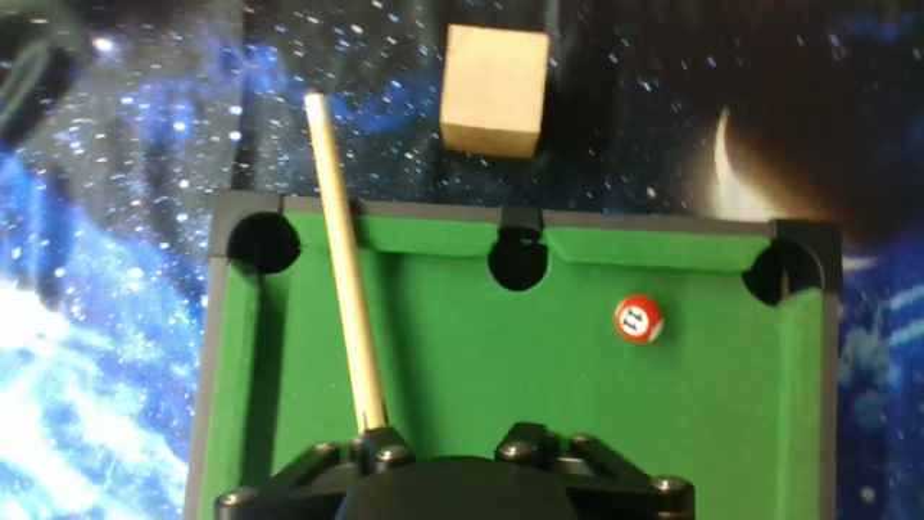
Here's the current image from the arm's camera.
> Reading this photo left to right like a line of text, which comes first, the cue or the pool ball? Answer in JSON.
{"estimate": "the cue"}
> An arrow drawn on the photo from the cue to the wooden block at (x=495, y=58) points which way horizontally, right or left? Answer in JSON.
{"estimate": "right"}
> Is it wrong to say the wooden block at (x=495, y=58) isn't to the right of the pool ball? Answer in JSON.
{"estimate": "no"}
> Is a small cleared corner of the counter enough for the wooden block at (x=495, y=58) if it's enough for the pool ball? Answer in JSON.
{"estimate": "no"}
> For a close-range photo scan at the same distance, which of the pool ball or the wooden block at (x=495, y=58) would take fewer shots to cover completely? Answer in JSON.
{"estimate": "the pool ball"}
